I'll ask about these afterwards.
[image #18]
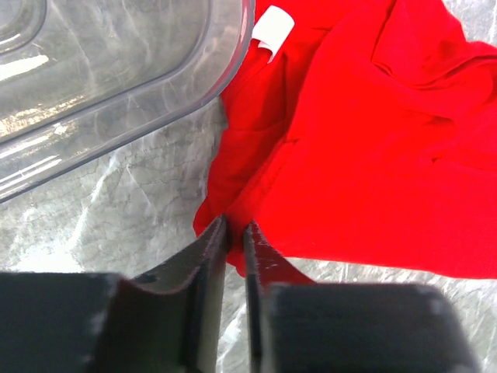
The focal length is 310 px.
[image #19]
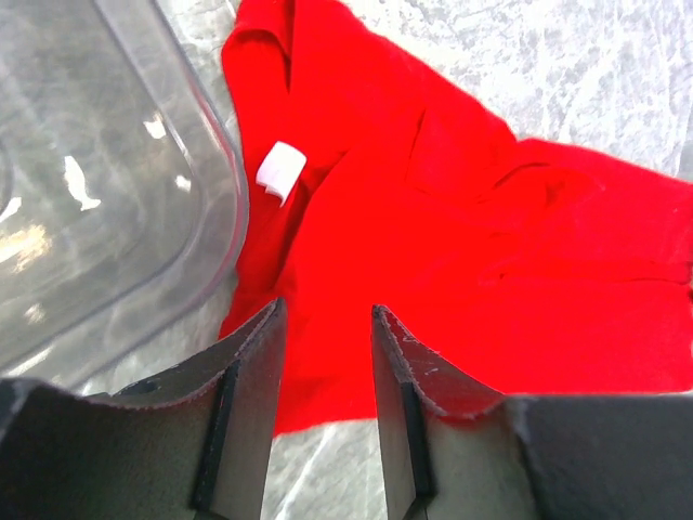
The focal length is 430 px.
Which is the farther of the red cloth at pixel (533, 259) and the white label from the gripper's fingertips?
The red cloth.
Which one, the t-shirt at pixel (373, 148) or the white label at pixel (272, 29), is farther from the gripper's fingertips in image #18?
The t-shirt.
